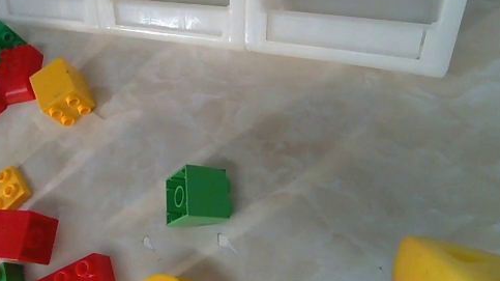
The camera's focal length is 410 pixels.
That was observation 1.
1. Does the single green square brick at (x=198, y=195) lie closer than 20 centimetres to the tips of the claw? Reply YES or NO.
YES
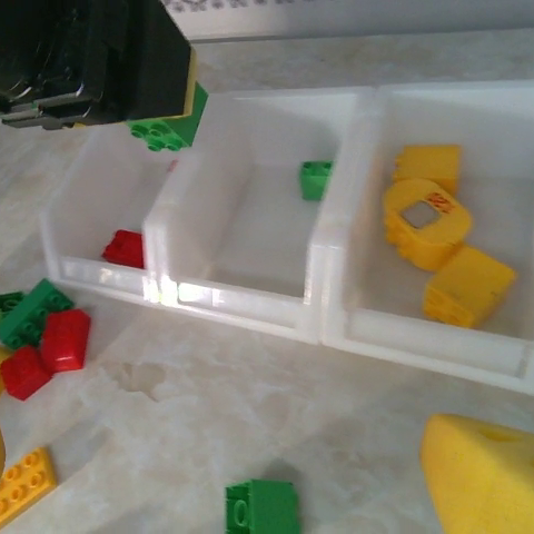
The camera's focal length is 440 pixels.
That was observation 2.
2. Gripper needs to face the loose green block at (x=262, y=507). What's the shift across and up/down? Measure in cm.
right by 2.8 centimetres / down by 14.6 centimetres
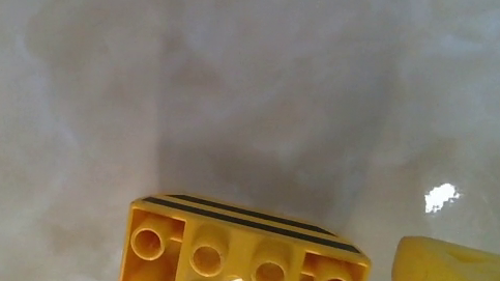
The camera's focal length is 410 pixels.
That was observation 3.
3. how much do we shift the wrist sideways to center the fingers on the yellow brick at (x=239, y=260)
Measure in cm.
right by 1.2 centimetres
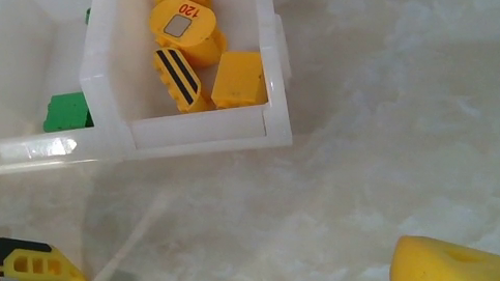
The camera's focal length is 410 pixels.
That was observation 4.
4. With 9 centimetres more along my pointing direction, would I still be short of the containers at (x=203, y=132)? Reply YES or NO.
YES
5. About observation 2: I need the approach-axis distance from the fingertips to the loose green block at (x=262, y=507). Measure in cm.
roughly 8.8 centimetres
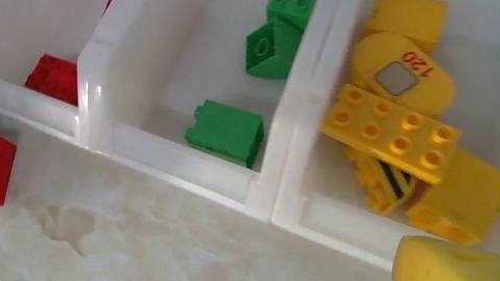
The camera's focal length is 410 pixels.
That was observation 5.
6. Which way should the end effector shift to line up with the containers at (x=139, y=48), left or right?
left
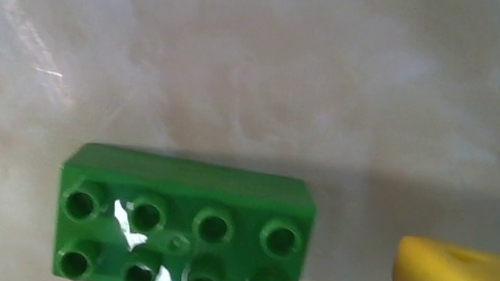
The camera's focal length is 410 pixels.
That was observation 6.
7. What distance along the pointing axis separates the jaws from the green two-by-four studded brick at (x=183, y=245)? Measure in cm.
roughly 0.7 centimetres
